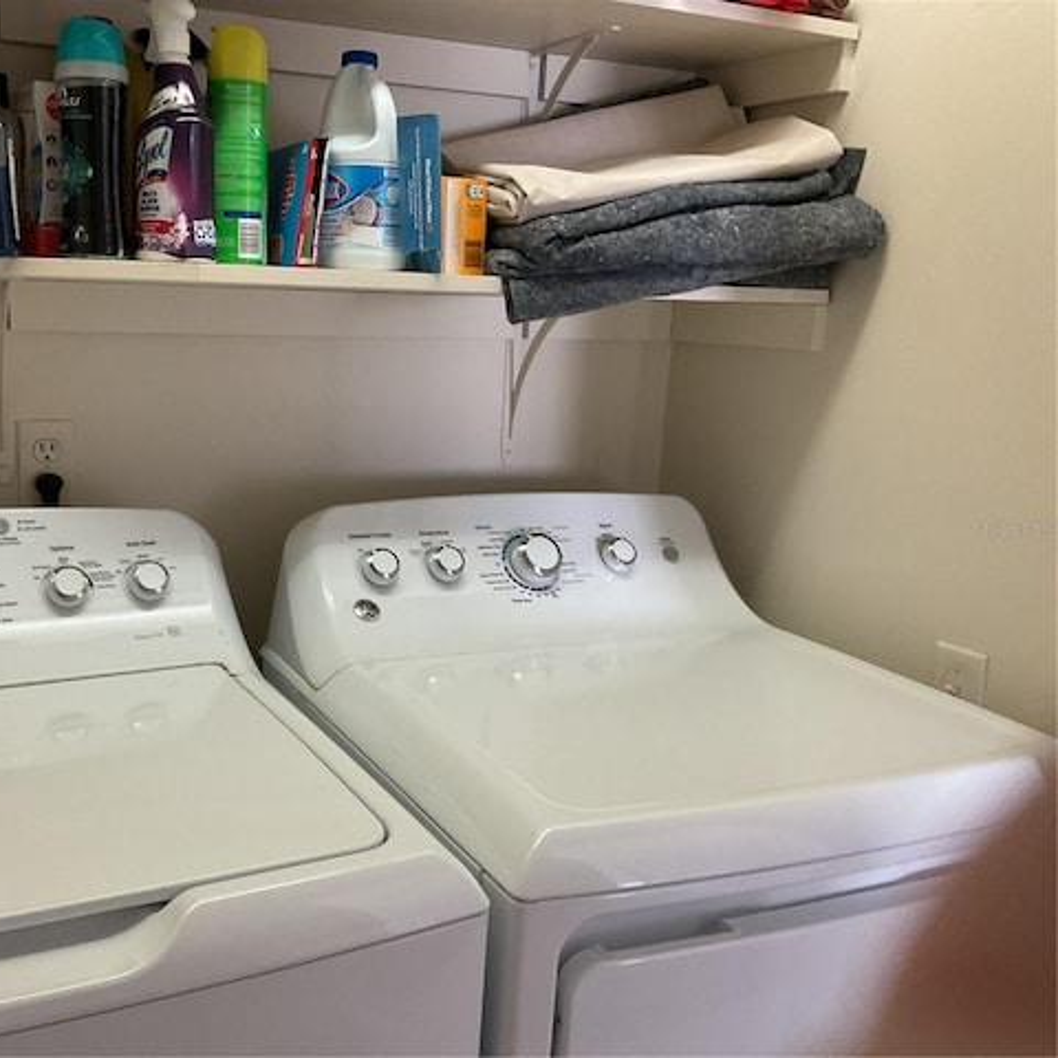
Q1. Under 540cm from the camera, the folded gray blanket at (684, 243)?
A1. yep

